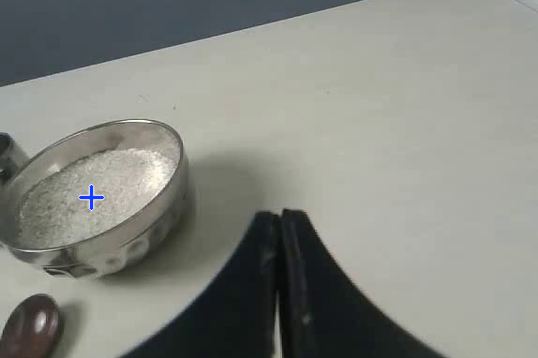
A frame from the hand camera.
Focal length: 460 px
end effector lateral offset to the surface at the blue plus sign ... Left 15.0 centimetres
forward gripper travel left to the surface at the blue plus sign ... 22.6 centimetres
